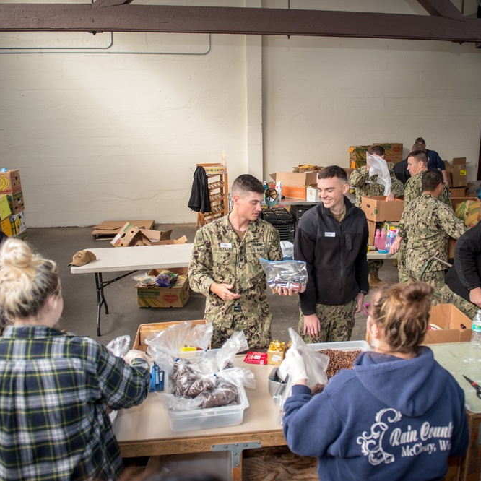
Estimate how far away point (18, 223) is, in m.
5.240
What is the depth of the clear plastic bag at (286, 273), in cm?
263.7
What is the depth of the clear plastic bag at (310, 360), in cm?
194.1
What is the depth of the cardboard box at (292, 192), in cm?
696.1
